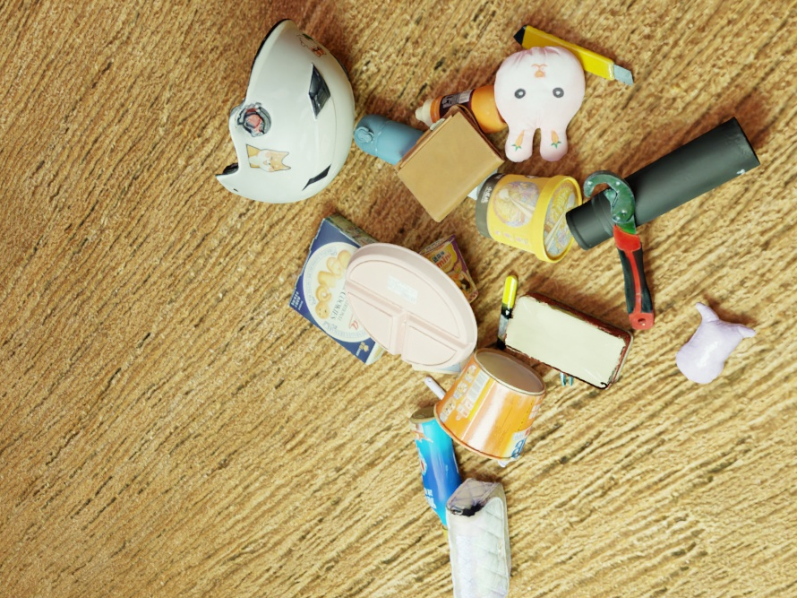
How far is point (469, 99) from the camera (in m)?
1.141
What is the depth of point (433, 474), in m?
1.310
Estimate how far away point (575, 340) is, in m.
1.129
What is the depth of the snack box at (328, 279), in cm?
134.5
